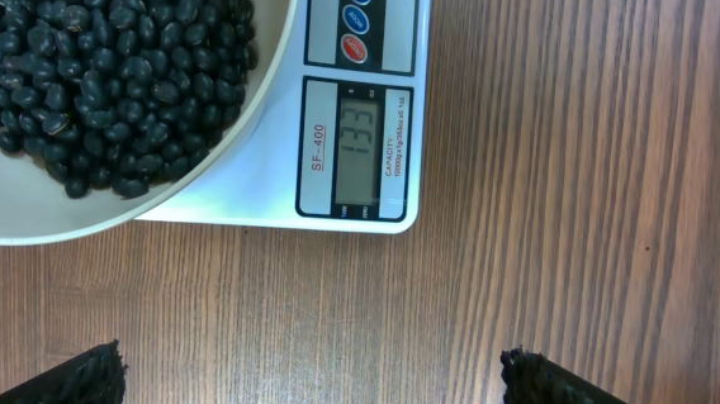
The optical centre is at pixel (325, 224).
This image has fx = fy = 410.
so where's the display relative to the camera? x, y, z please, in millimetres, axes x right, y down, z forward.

(15, -15, 203)

